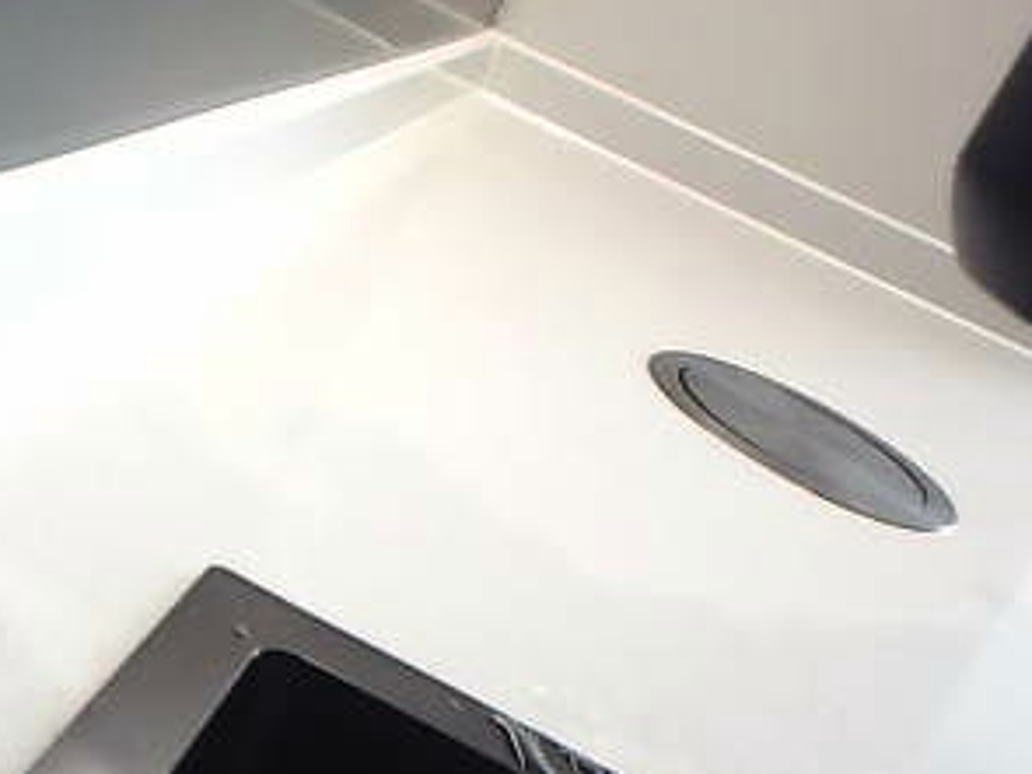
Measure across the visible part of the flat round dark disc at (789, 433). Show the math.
Actual span ≈ 16.4 cm
Opposite edges: (651, 356), (951, 523)
Span in pixels = √((951 - 651)² + (523 - 356)²) = 343 px
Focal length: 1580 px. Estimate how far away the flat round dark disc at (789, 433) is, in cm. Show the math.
Distance = focal length · actual span / span in pixels = 1580 · 16.4 / 343 = 75.5 cm
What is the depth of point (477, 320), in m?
0.745
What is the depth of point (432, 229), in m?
0.875
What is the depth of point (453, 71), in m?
1.233
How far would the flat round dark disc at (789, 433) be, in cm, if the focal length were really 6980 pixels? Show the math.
Distance = focal length · actual span / span in pixels = 6980 · 16.4 / 343 = 333.7 cm
